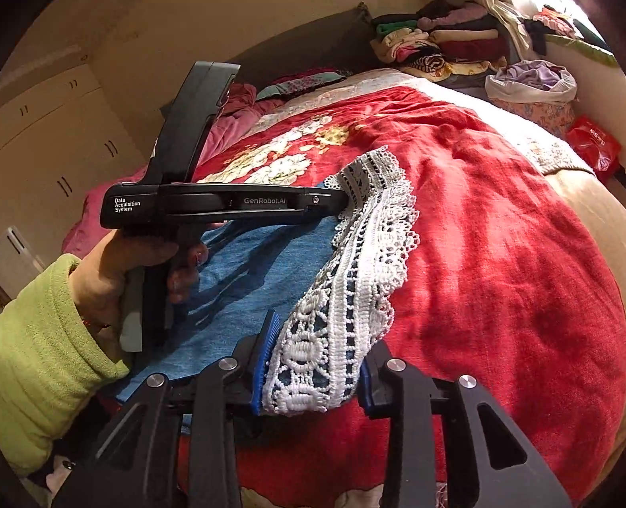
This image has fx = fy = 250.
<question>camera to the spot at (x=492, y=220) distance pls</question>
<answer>around 135 millimeters</answer>
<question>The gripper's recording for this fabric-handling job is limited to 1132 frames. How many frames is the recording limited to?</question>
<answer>The recording is limited to 1132 frames.</answer>
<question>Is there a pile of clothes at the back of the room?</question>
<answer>Yes, there is</answer>
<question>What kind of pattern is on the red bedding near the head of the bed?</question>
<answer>A floral pattern</answer>
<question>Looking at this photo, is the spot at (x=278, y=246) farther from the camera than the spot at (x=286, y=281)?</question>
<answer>yes</answer>
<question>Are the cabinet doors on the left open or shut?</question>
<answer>Shut</answer>
